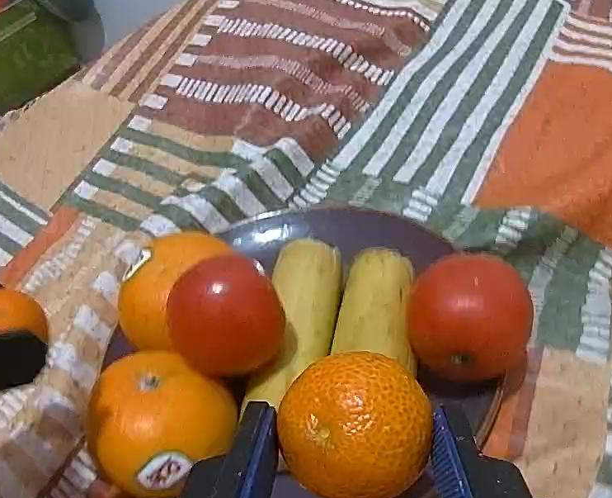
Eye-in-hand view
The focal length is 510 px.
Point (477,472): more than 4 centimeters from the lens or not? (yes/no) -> yes
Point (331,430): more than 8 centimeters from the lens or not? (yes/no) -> yes
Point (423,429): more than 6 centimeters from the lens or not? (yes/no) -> yes
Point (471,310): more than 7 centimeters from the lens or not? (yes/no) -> yes
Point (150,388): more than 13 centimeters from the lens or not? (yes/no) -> yes
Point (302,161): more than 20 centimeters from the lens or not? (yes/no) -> yes
